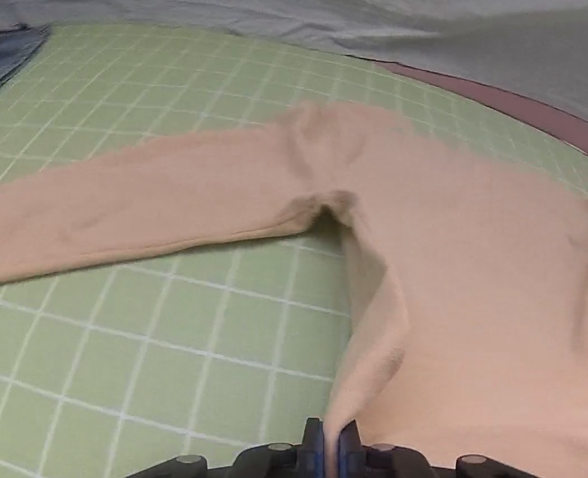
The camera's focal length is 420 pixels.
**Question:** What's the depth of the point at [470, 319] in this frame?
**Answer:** I'd estimate 0.265 metres.

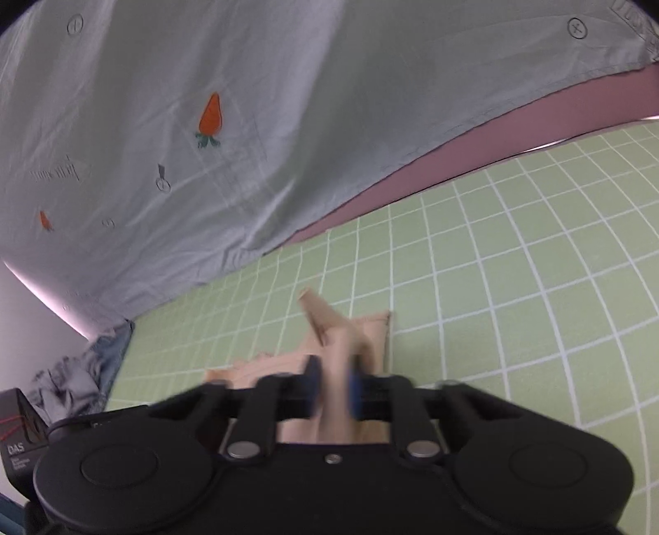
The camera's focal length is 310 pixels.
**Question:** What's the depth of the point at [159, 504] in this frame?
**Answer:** I'd estimate 0.034 metres.

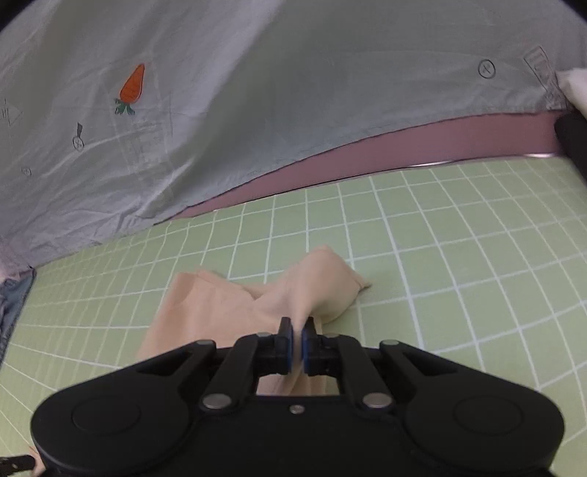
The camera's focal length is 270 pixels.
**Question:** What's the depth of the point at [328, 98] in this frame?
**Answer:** I'd estimate 0.267 metres.

